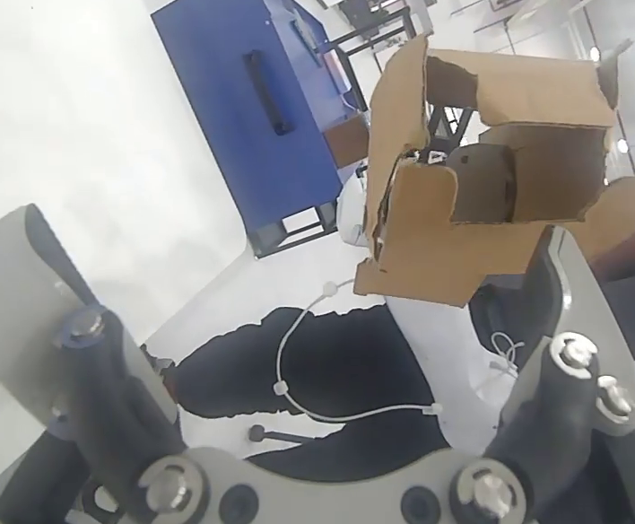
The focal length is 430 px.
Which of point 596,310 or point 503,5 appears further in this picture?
point 503,5

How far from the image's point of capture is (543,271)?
109 mm

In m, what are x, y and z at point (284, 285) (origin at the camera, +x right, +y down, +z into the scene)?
(-0.185, 0.132, 2.487)

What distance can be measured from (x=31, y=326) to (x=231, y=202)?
588mm

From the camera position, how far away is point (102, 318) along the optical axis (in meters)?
0.086

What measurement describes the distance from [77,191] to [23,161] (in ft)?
0.175

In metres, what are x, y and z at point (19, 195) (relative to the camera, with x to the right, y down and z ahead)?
(-0.235, -0.052, 0.333)

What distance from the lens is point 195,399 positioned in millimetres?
1065

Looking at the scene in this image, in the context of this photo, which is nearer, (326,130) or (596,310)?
(596,310)

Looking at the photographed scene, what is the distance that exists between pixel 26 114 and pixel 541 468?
1.436ft

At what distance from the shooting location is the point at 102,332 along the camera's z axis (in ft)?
0.272

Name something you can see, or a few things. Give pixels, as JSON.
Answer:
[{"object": "carton", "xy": [492, 158]}]

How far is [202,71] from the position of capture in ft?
2.142

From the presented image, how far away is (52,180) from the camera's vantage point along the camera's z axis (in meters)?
0.367

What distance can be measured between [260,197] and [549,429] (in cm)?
65.0

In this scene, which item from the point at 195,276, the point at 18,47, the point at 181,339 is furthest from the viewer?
the point at 181,339

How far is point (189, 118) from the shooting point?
61.5cm

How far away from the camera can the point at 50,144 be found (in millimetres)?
375
